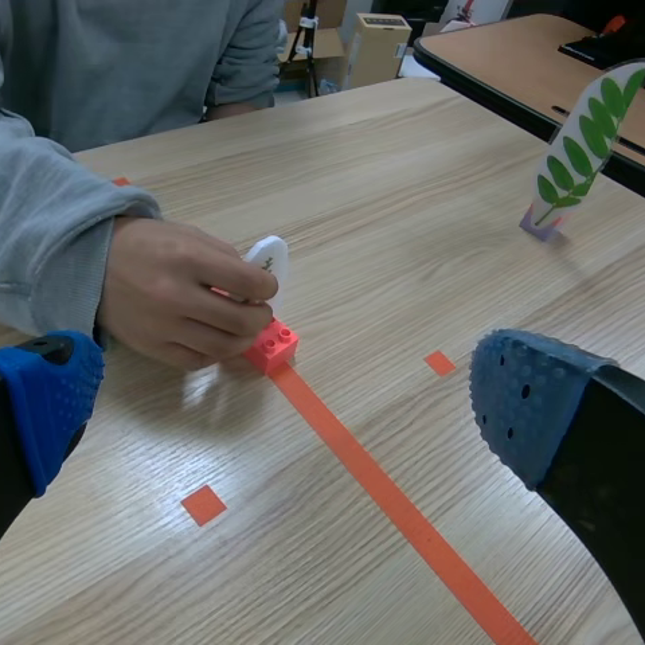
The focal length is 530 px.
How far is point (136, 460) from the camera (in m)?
0.338
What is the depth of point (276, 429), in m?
0.362
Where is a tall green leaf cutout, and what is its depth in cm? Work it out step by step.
Position in the image: (583, 143)
Edge pixels: (559, 127), (609, 158)
Apparent size = √((609 - 559)² + (158 - 127)²) = 59 px
True size ≈ 5.0 cm
Depth = focal length × true size / apparent size = 530 × 5.0 / 59 = 44.9 cm
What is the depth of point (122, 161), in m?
0.545
